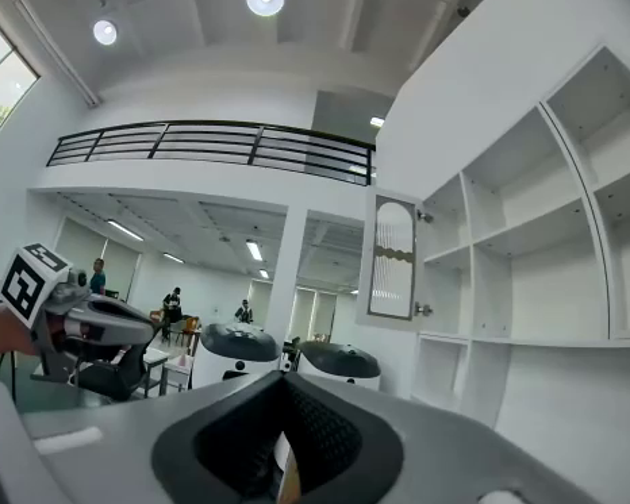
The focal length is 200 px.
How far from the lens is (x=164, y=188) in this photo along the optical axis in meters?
1.940

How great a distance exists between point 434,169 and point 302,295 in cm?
490.7

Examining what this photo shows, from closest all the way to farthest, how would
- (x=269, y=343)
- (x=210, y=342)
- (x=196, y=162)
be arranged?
(x=210, y=342), (x=269, y=343), (x=196, y=162)

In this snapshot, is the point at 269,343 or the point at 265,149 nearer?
the point at 269,343

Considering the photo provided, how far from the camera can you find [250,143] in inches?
94.71

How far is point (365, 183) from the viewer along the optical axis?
2.524 metres

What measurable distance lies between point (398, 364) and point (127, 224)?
5015mm

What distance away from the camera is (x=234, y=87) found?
2.813 meters

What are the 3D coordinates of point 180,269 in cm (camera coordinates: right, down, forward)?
(-367.2, 42.9, 486.2)

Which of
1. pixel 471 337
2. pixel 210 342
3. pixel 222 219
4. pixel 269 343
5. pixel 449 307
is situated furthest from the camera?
pixel 222 219

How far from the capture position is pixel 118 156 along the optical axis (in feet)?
6.807

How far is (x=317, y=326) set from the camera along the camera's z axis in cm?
560.0

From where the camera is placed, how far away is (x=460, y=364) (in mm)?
774

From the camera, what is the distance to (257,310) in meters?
5.155

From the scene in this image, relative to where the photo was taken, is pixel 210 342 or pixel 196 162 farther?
pixel 196 162

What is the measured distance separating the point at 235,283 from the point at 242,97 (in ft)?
13.819

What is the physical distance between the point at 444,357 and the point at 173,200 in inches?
126.93

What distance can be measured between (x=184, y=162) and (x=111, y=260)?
444.2 cm

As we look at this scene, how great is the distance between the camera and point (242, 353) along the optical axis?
99.5 centimetres

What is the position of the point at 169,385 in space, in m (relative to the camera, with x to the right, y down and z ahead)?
(-1.592, 1.487, 1.641)

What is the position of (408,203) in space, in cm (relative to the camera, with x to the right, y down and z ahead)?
(46.2, -24.1, 97.8)

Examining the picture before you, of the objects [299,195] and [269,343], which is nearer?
[269,343]

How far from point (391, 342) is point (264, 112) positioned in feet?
11.101
